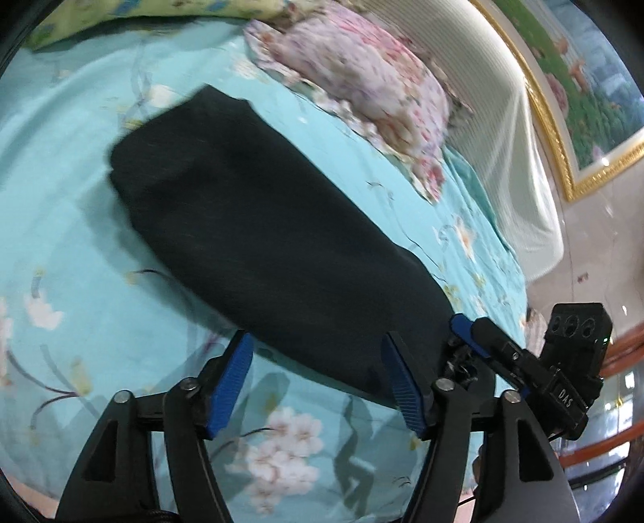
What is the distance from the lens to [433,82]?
0.351 metres

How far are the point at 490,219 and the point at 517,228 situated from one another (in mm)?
166

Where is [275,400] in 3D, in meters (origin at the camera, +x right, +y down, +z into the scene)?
(-0.026, 0.080, 0.136)

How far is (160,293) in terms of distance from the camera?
0.117 meters

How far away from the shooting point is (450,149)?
51.0 cm

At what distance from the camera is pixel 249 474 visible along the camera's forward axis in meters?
0.106

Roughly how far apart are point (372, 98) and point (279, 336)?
1.256ft

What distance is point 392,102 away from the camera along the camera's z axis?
1.091 feet

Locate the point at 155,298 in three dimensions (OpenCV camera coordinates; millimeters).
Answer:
(-88, 15, 114)

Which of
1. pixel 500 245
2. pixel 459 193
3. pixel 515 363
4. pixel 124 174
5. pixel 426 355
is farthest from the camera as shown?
pixel 500 245

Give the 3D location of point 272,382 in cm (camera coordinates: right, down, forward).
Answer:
(-2.7, 6.9, 14.1)

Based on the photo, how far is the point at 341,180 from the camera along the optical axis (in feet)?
0.892

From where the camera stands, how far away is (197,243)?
0.118 m

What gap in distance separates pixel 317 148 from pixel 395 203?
14.1 cm

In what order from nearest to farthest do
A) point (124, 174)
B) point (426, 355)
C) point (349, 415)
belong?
point (124, 174) → point (349, 415) → point (426, 355)

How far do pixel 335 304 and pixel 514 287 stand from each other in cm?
90.5

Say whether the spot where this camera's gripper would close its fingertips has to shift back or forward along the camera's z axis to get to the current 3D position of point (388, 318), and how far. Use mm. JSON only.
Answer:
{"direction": "forward", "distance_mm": 74}

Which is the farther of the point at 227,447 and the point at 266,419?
the point at 266,419

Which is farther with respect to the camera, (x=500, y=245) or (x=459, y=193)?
(x=500, y=245)

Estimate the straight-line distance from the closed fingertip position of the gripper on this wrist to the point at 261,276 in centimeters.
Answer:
4.5

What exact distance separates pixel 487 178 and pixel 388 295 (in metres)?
0.612

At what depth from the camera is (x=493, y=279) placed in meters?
0.525

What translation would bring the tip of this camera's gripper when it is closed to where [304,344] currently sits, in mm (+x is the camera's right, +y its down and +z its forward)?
(-7, 10, 17)

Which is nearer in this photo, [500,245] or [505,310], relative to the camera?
[505,310]

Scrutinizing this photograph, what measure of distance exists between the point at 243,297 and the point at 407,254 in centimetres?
19.8

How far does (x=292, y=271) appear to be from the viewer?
155 millimetres

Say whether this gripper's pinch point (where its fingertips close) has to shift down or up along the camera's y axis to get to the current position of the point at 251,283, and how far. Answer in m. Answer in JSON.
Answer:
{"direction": "up", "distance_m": 0.028}
